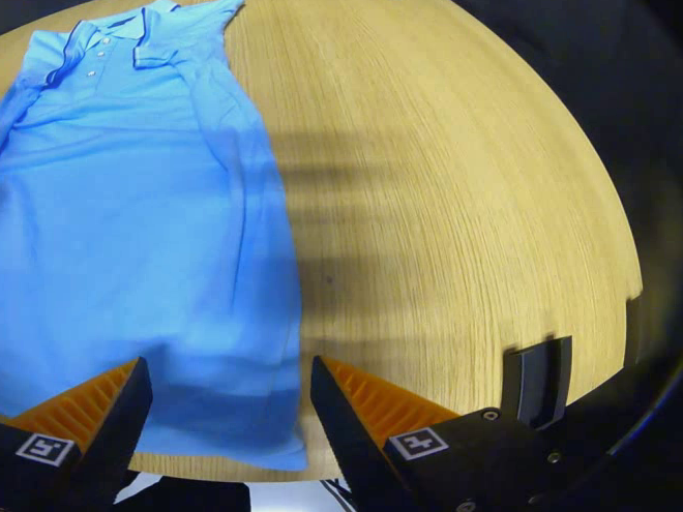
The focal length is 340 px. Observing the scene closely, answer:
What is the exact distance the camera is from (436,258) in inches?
7.76

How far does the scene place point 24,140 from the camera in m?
0.165

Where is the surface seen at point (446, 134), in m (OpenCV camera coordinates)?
(0.090, -0.100, 0.238)

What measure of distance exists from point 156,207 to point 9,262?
0.387 ft

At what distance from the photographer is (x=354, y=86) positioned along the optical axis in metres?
0.245

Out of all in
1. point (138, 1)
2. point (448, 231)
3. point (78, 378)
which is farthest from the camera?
point (138, 1)

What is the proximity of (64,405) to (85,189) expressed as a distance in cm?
16.5

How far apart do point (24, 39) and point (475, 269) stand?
72.5 centimetres

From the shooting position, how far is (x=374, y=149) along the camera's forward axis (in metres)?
0.220

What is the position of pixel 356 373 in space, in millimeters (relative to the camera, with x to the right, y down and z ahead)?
(10, 56, 134)

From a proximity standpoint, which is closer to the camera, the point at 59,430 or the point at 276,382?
the point at 59,430

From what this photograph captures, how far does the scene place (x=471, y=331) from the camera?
0.185m

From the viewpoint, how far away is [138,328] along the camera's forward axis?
0.147m

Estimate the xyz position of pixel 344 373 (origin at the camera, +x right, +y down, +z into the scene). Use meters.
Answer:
(0.004, 0.056, 0.133)

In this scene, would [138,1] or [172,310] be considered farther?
[138,1]

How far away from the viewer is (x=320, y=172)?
20.5 centimetres

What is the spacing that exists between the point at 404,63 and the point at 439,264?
222 mm

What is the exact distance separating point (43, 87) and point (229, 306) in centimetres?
31.4

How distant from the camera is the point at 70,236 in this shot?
15.4 centimetres

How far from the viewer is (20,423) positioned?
0.054 meters

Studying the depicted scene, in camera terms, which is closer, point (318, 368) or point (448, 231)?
point (318, 368)

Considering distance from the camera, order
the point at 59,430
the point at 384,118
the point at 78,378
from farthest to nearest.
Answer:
the point at 384,118
the point at 78,378
the point at 59,430

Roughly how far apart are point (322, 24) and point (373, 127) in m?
0.196
